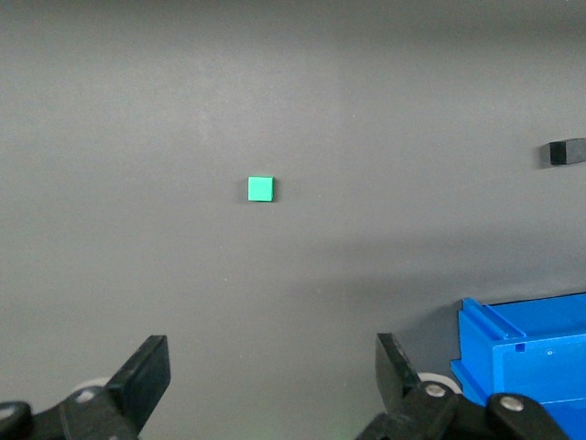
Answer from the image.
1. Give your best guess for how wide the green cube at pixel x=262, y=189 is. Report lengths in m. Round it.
roughly 0.04 metres
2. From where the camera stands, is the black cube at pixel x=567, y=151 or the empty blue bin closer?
the black cube
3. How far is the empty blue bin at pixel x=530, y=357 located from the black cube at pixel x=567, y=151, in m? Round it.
roughly 0.36 metres
